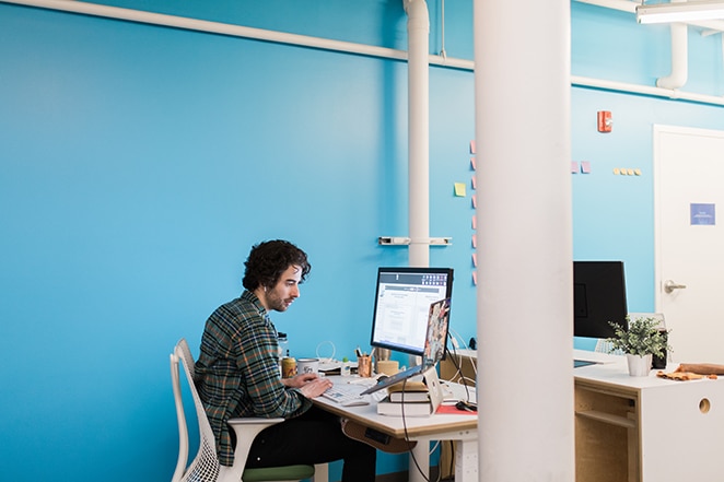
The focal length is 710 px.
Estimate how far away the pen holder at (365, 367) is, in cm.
322.7
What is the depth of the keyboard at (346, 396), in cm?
273.2
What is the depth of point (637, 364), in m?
2.99
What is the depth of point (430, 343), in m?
2.39
